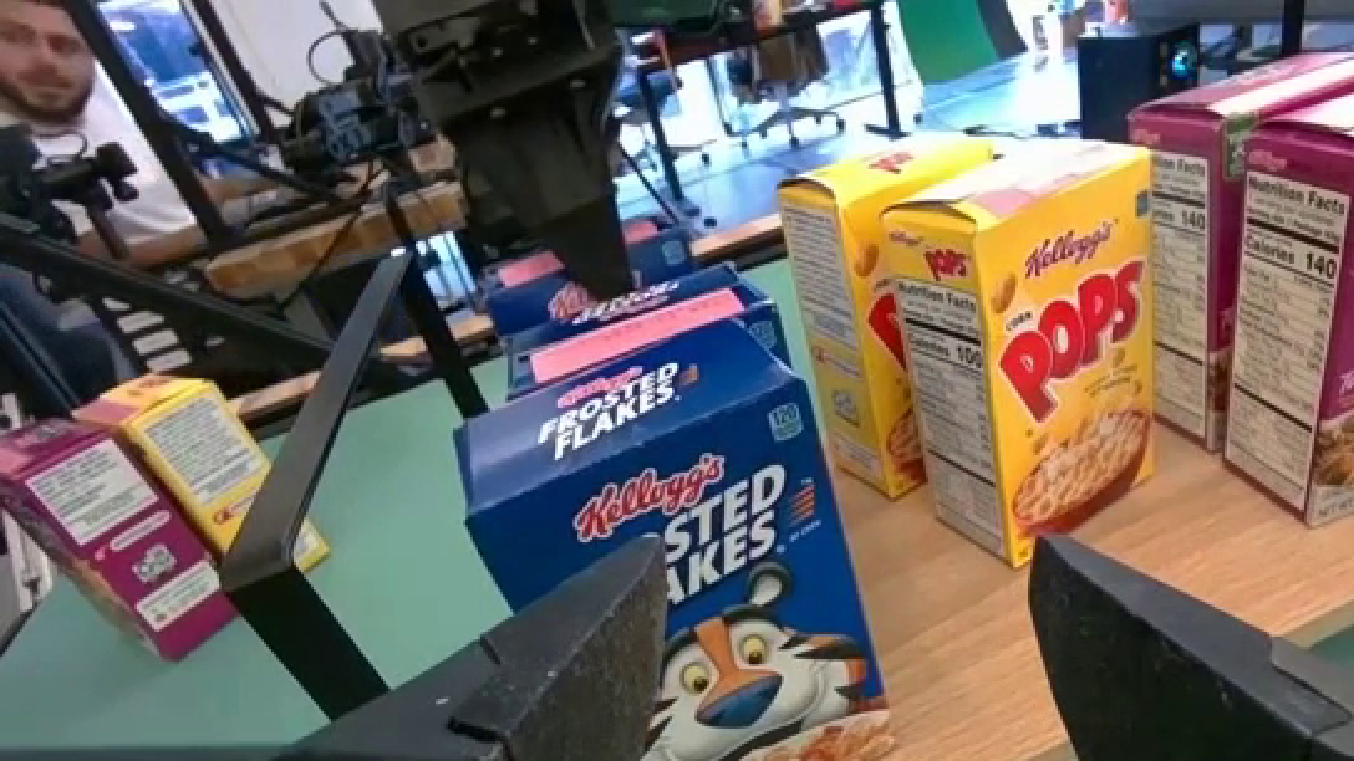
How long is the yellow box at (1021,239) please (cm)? 13 cm.
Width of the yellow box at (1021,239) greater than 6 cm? Yes.
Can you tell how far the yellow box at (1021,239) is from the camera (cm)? 21 cm.
